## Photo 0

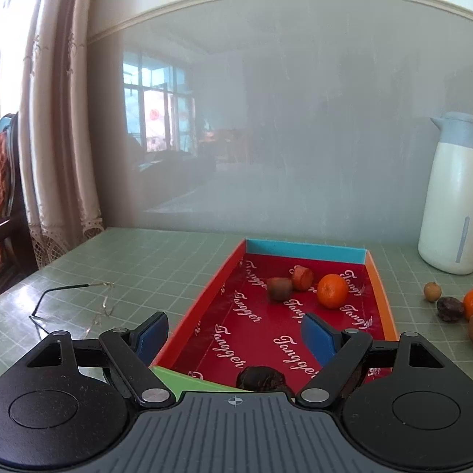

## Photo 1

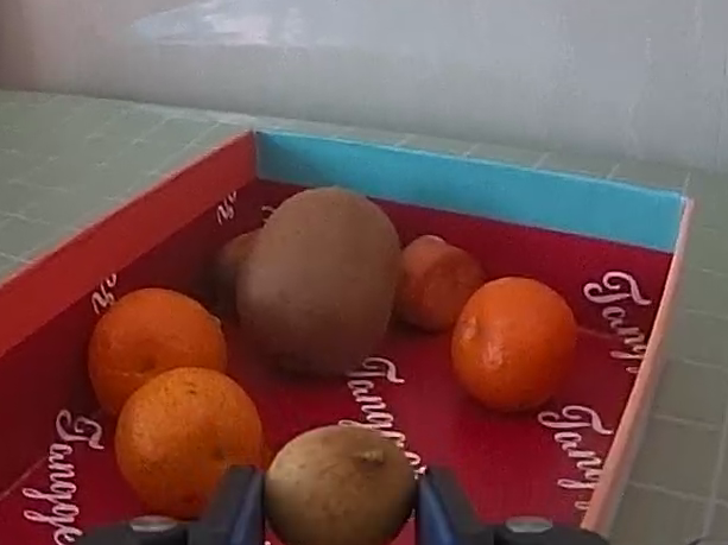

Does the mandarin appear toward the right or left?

Left.

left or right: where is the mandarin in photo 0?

Right.

